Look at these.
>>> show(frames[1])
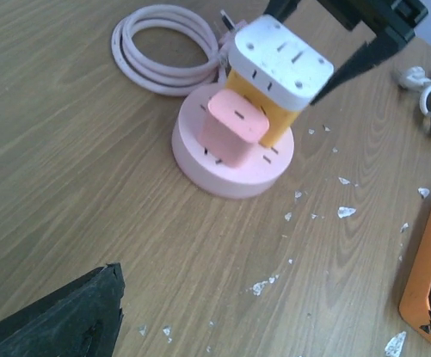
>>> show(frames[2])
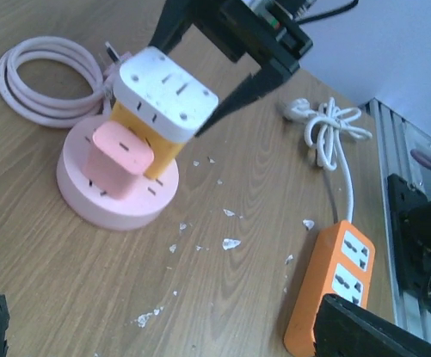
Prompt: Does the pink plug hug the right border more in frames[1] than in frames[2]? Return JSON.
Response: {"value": "yes"}

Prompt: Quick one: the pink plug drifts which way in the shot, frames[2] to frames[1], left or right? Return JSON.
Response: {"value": "right"}

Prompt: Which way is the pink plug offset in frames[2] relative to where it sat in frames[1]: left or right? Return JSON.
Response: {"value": "left"}

